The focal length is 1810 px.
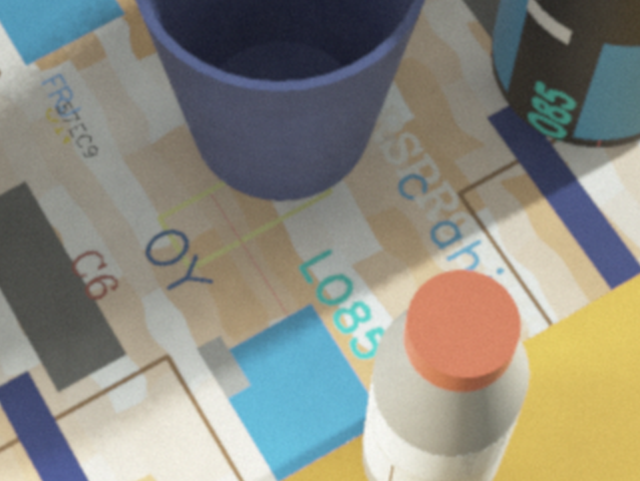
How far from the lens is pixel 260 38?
0.653m

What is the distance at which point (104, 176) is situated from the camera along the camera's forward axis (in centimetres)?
64.0

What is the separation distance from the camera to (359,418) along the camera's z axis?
23.96 inches

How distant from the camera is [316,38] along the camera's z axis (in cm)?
65.1

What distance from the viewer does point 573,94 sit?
60.8cm

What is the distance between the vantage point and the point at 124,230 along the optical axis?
2.075ft

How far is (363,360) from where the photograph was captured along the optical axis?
0.616m

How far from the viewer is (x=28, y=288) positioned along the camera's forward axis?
24.55 inches
